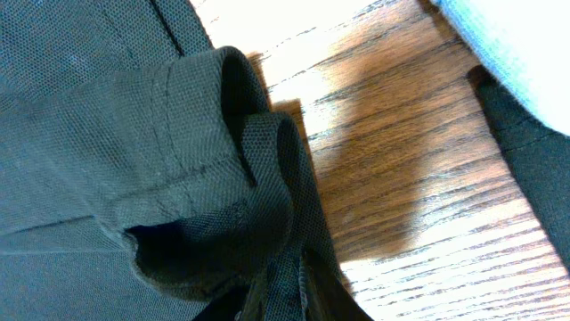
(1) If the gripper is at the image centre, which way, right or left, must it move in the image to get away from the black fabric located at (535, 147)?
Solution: left
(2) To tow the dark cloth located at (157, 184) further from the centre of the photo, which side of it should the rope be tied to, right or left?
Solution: left
